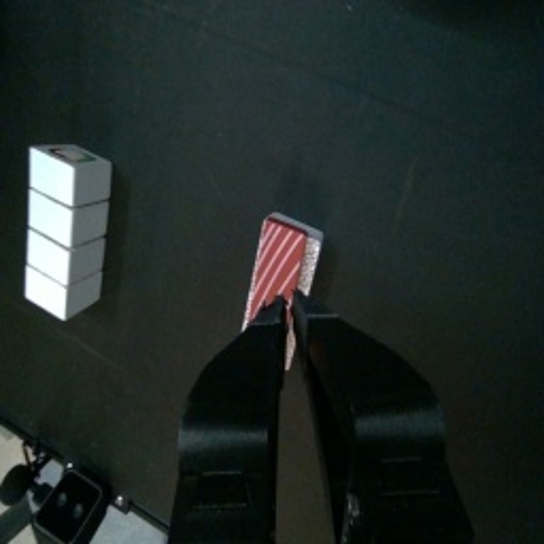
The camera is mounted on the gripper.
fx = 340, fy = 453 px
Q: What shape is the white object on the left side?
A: It is a long, straight-sided block divided into four similar segments.
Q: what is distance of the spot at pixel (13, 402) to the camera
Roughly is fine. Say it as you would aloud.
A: Three hundred thirty-six millimetres.
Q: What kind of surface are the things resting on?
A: A dark, nearly black flat surface
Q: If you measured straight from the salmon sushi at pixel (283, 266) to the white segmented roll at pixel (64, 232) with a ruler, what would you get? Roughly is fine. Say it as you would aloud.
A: One hundred fifty-three millimetres.
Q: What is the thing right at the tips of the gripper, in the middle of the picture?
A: A red, white-striped block, like toy sushi
